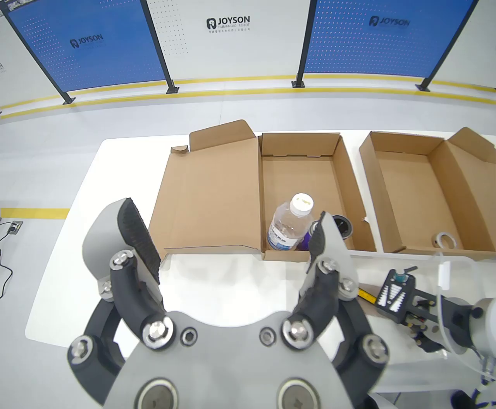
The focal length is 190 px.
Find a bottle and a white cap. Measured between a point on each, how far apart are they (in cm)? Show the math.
Bottle: at (291, 220), depth ~ 28.7 cm
White cap: at (302, 203), depth ~ 26.3 cm
Gap across the image ~ 2.7 cm
Depth gap = 28.7 - 26.3 = 2.4 cm
Distance = sqrt(gap across the image**2 + depth gap**2) = sqrt(2.7**2 + 2.4**2) = 3.6 cm
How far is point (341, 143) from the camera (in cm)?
47.2
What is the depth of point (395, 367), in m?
0.297
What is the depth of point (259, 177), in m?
0.435
